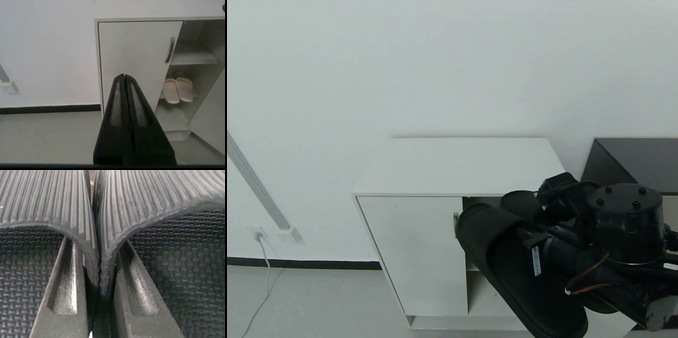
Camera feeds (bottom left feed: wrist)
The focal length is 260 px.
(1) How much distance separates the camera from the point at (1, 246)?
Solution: Roughly 0.151 meters from the viewpoint.
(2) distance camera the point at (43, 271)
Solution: 0.143 meters.
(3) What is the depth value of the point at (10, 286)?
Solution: 0.138 meters.
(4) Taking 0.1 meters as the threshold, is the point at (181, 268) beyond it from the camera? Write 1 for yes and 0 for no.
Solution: 1
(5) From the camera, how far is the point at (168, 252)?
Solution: I'd estimate 0.157 meters.
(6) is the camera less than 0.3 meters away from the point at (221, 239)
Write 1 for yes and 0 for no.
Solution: 1
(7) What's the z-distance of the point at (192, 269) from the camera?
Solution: About 0.156 meters from the camera.
